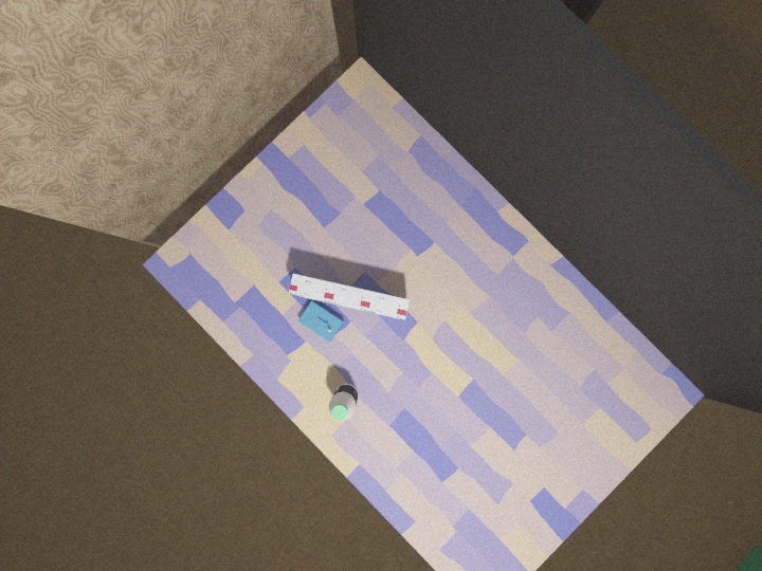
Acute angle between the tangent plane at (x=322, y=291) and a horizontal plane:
0 degrees
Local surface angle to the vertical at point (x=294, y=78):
0 degrees
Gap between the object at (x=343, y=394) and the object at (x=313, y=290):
17.4 cm
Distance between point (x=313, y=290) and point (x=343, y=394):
22.3 cm
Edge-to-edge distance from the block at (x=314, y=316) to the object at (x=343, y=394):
10.3 cm
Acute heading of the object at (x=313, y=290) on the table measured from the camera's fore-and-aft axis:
77 degrees
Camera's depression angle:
87 degrees
